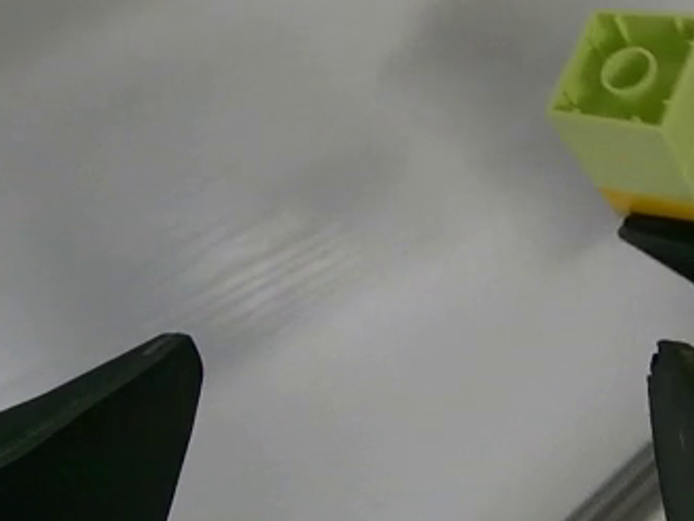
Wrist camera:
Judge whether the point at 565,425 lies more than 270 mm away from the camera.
Yep.
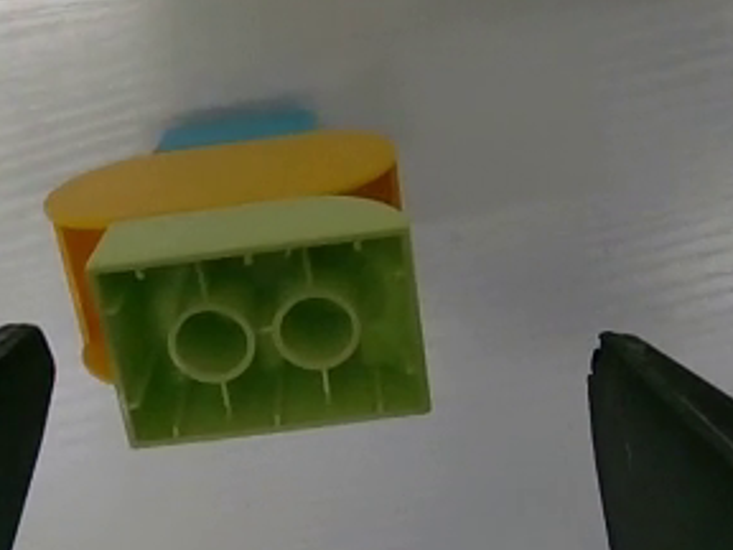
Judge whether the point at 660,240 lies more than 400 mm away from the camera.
Nope.
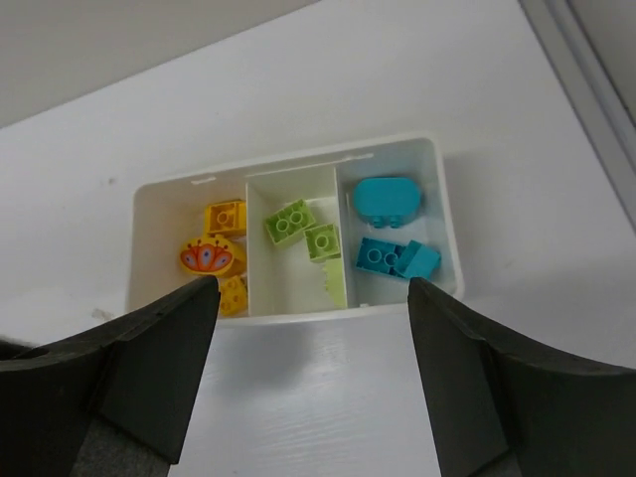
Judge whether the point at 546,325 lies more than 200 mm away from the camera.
Yep.
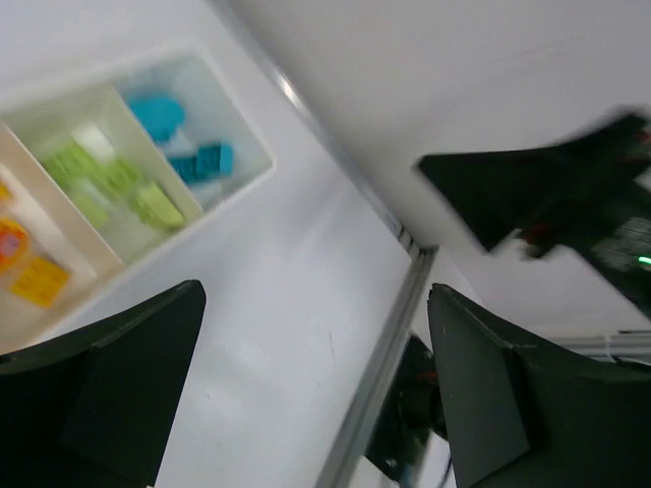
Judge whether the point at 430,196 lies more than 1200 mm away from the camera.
Nope.
